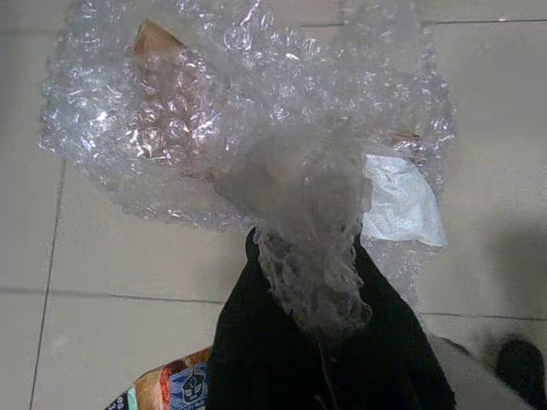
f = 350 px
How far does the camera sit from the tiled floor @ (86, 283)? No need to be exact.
0.64 meters
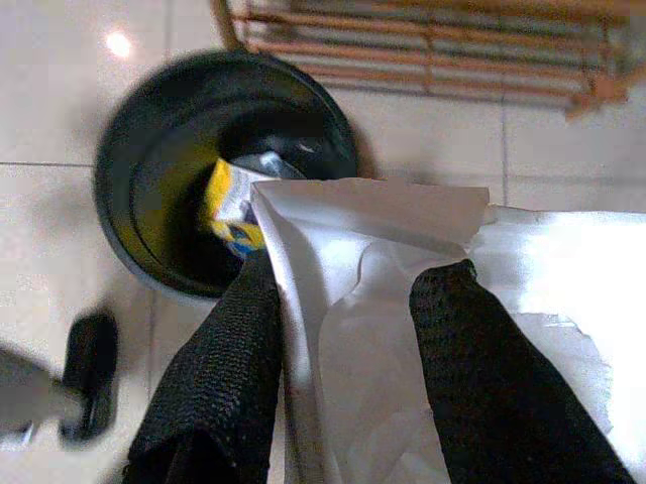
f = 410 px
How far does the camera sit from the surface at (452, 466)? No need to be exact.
0.06 meters
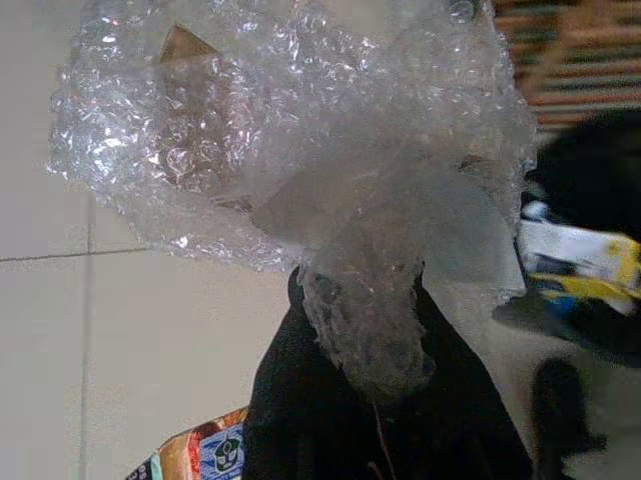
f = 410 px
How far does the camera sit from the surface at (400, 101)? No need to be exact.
0.11 meters
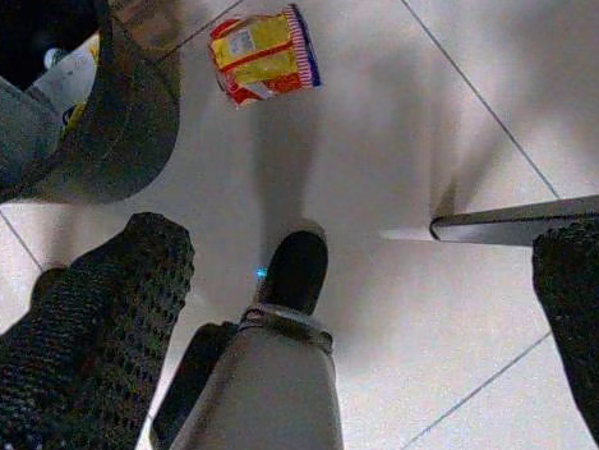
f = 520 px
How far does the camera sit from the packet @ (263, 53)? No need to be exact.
0.58 meters
